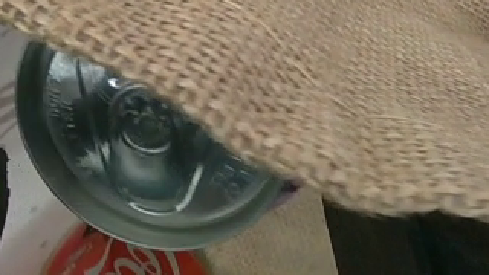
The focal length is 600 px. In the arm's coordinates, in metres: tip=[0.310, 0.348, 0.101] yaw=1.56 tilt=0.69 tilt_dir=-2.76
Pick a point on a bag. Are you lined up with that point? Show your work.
Bag: at (398, 86)
Going straight down, the gripper lands at: (164, 159)
Offset right in the image ~ 0.051 m
Offset up in the image ~ 0.032 m
Image right, in the arm's axes = (cos(yaw), sin(yaw)) = (cos(1.56), sin(1.56)) = (0.011, 1.000)
Image up, in the arm's axes = (-sin(yaw), cos(yaw)) = (-1.000, 0.011)
Move = offset right * image right + offset up * image up = 0.051 * (0.011, 1.000) + 0.032 * (-1.000, 0.011) = (-0.031, 0.051) m
Goal = tip + move = (0.310, 0.348) + (-0.031, 0.051) = (0.279, 0.399) m
Length of the move = sqrt((-0.031)**2 + 0.051**2) = 0.060 m
Lined up (within 0.02 m)? 0.060 >= 0.02, so no
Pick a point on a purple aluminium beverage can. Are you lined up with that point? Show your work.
Purple aluminium beverage can: at (130, 165)
Going straight down, the gripper lands at: (164, 159)
Offset right in the image ~ 0.005 m, after correcting for the viewing angle (in raw pixels, the point is left of the landing spot)
Offset up in the image ~ 0.011 m
Image right, in the arm's axes = (cos(yaw), sin(yaw)) = (cos(1.56), sin(1.56)) = (0.011, 1.000)
Image up, in the arm's axes = (-sin(yaw), cos(yaw)) = (-1.000, 0.011)
Move = offset right * image right + offset up * image up = 0.005 * (0.011, 1.000) + 0.011 * (-1.000, 0.011) = (-0.011, 0.005) m
Goal = tip + move = (0.310, 0.348) + (-0.011, 0.005) = (0.299, 0.353) m
Length of the move = sqrt((-0.011)**2 + 0.005**2) = 0.012 m
Lined up (within 0.02 m)? 0.012 < 0.02, so yes
